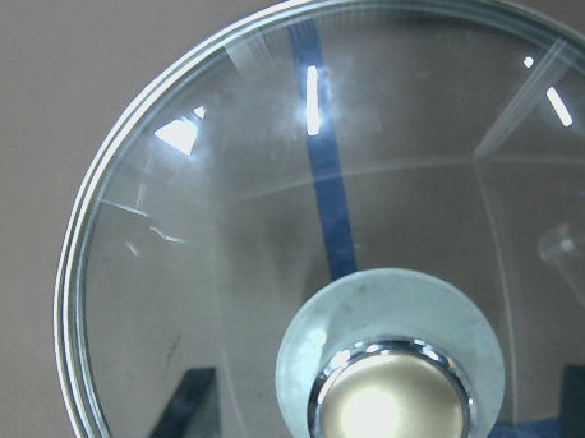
pixel (270, 423) depth estimate ... 224mm.
camera range to pixel (30, 47) ... 218mm.
Distance (pixel (239, 69), pixel (12, 190)) ... 93mm.
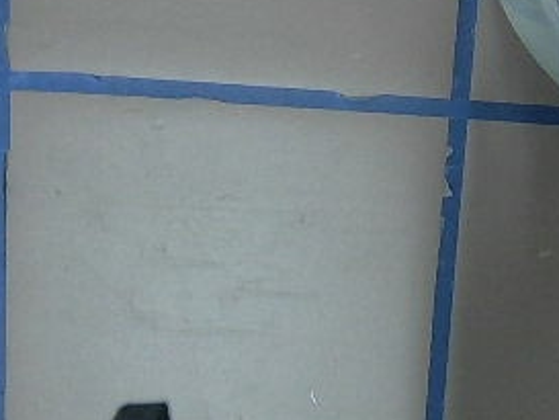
pixel (414, 117) depth estimate ... 492mm.
camera range to pixel (27, 199) ... 524mm.
Distance (pixel (412, 269), pixel (158, 101)) ... 159mm.
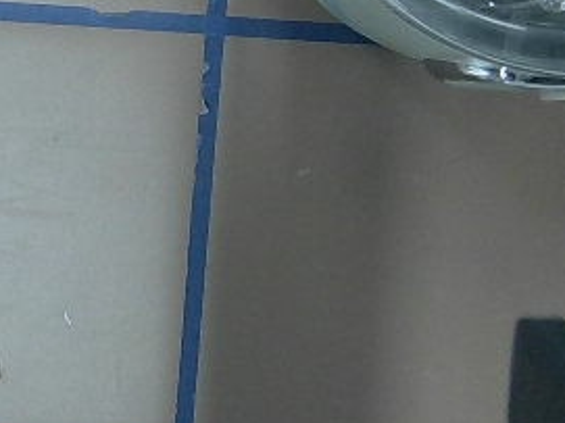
pixel (155, 71) depth estimate ... 492mm.
camera range to pixel (470, 40) ... 369mm.
Distance (pixel (330, 290), pixel (363, 407)) ... 68mm.
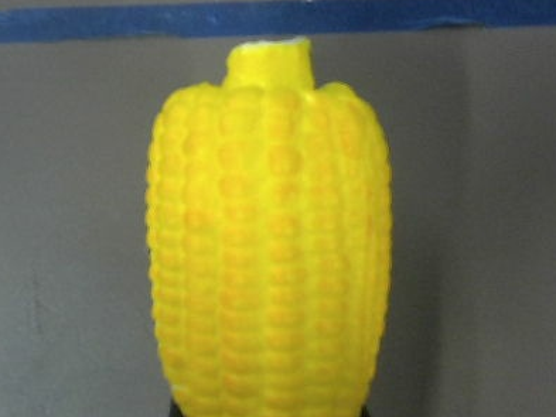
pixel (333, 259) depth estimate ... 128mm.
camera range to pixel (497, 125) ... 200mm.
Distance (pixel (195, 324), pixel (449, 194)) ... 98mm.
